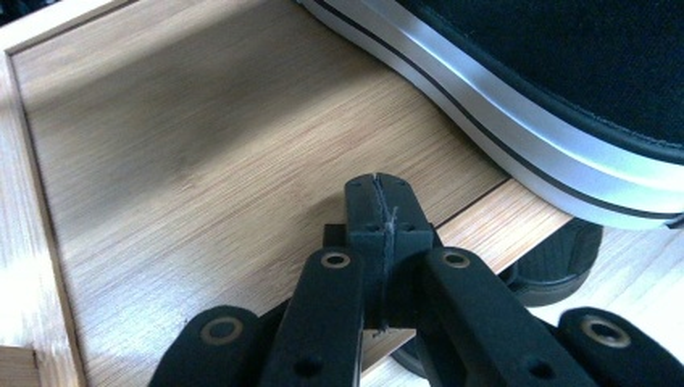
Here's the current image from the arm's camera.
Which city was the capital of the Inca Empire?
The capital of the Inca Empire was Cusco.
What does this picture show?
A black robot gripper is held over a light brown wooden surface, next to a dark fabric object with a silver edge.
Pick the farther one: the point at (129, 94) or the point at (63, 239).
the point at (129, 94)
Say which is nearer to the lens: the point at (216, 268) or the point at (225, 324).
the point at (225, 324)
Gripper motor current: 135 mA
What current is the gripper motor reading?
135 mA
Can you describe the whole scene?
A black gripper reaches in from the bottom of the view over a smooth, wood-grained panel with a raised border on its left side. At the upper right is a dark, fabric-like object with a curved silver rim and a thin black stripe. Below the panel's edge, part of a black shoe-like item can be seen against a pale floor.
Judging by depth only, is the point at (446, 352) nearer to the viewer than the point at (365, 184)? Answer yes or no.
yes
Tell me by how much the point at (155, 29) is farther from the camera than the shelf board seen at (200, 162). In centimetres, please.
3.9 centimetres
